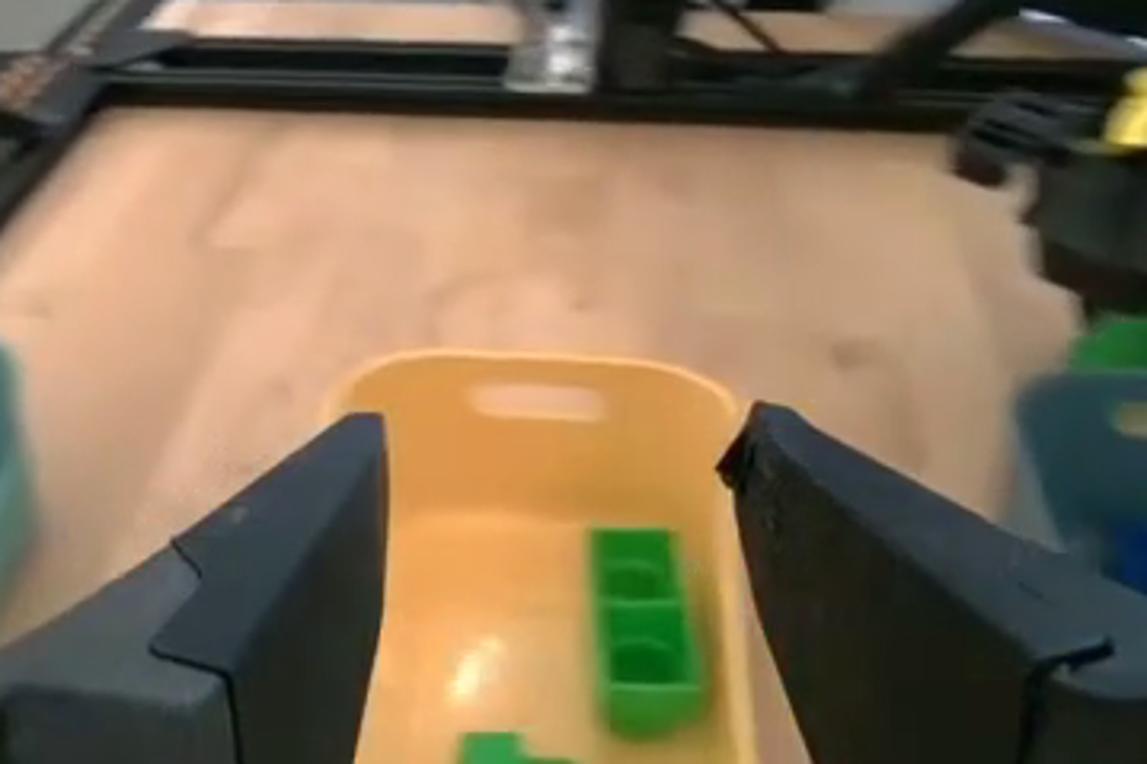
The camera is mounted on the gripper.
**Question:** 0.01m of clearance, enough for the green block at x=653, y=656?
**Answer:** no

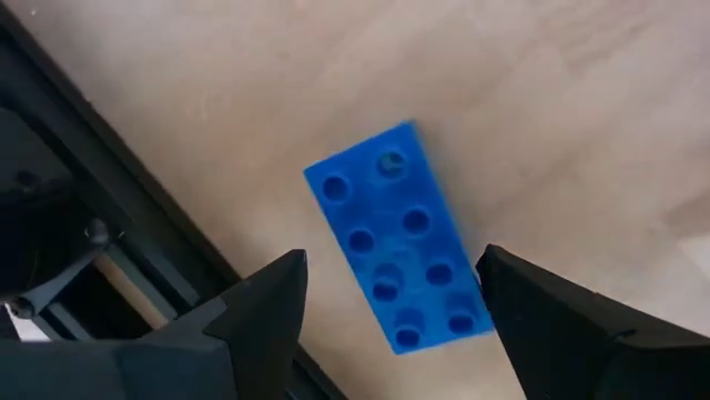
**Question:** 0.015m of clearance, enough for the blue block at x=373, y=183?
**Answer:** no

